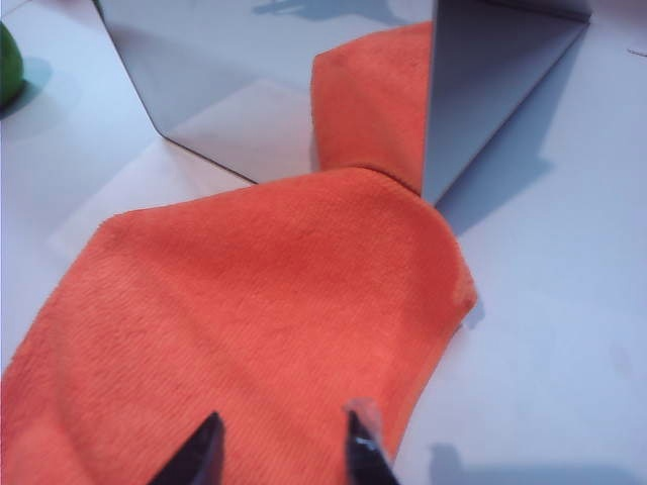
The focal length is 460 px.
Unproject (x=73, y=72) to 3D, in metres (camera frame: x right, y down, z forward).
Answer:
(-0.210, -0.138, 0.377)

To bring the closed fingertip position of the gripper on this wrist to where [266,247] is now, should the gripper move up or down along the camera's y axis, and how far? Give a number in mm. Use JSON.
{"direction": "up", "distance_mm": 35}

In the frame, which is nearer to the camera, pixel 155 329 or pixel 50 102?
pixel 155 329

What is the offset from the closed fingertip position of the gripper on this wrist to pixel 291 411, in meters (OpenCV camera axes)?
(-0.005, 0.027, 0.077)

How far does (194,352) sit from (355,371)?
0.063m

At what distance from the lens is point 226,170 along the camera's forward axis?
11.06 inches

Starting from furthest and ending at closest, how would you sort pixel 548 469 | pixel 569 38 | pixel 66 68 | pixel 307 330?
1. pixel 66 68
2. pixel 569 38
3. pixel 307 330
4. pixel 548 469

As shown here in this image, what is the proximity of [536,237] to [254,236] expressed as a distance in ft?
0.432

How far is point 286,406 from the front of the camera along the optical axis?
0.571 feet

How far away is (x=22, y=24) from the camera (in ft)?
1.467

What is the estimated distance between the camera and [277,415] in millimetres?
171

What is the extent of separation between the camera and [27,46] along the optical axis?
418 mm

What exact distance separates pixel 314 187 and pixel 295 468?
0.106 metres

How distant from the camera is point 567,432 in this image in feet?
0.544

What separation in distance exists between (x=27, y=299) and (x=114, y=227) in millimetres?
87

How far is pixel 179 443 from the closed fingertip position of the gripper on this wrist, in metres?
0.072

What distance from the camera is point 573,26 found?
0.300 meters

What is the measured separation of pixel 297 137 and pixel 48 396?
178 millimetres

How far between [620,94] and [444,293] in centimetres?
17.9

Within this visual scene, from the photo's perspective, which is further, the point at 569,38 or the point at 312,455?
the point at 569,38

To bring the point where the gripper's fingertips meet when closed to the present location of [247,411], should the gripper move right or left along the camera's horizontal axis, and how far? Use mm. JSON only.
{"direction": "left", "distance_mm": 21}

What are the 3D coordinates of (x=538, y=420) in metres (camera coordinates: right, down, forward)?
(0.077, 0.066, 0.170)

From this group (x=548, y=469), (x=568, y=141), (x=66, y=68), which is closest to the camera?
(x=548, y=469)

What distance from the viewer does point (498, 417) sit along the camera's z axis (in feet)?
0.567

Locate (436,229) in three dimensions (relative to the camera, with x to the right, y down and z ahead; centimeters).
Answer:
(4.1, -0.4, 17.8)

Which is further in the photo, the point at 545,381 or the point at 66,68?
the point at 66,68

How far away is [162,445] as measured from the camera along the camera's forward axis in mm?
146
